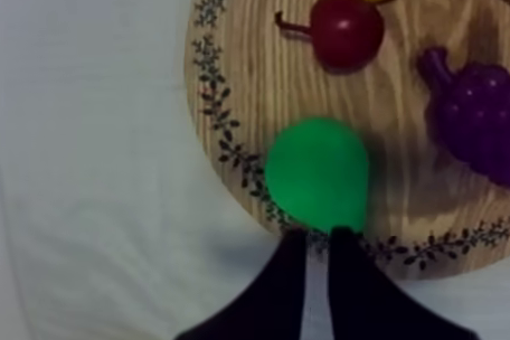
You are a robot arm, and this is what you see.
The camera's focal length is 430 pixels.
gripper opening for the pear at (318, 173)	66 millimetres.
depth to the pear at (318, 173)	264 millimetres.
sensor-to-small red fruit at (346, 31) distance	253 millimetres.
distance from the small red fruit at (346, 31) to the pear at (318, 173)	88 millimetres.
